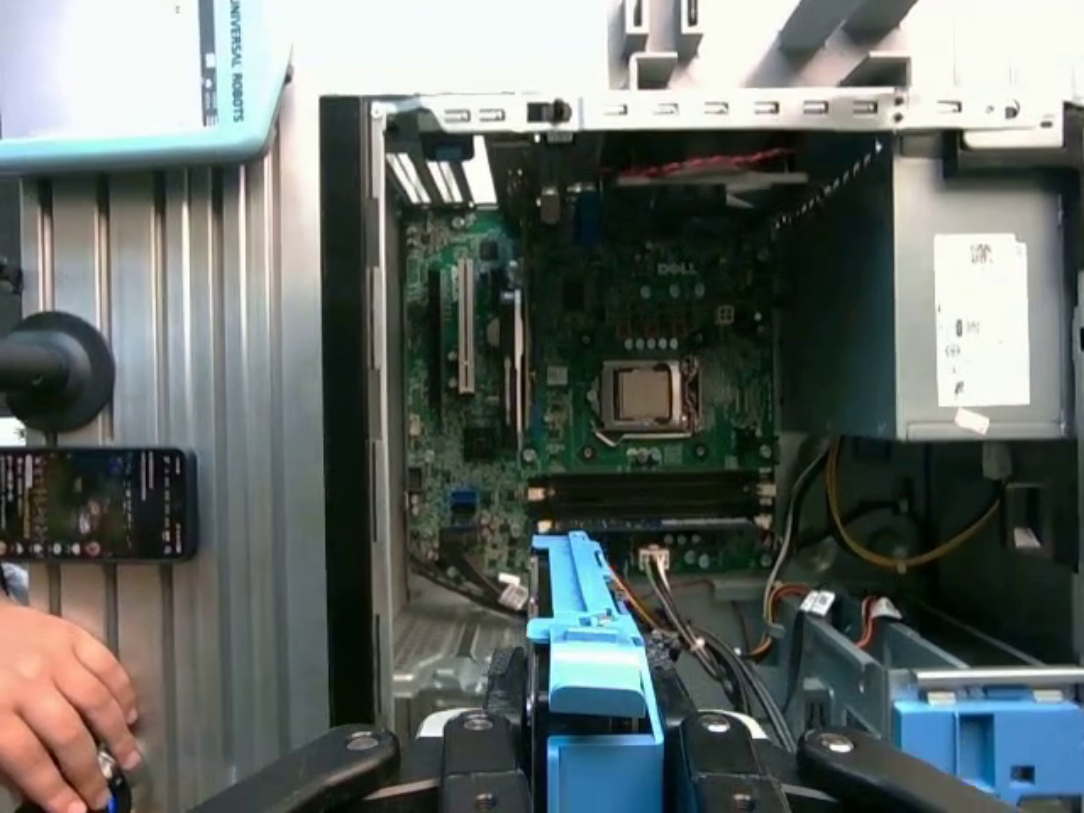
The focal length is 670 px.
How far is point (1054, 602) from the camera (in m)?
0.323
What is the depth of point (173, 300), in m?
0.461
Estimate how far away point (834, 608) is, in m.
0.451
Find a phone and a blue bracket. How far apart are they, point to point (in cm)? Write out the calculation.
Phone: at (104, 503), depth ≈ 45.0 cm
Blue bracket: at (600, 673), depth ≈ 12.6 cm
Difference across the image ≈ 30.8 cm
Depth difference = 45.0 - 12.6 = 32.4 cm
Straight-line distance = sqrt(difference across the image^2 + depth difference^2) = sqrt(30.8^2 + 32.4^2) = 44.7 cm
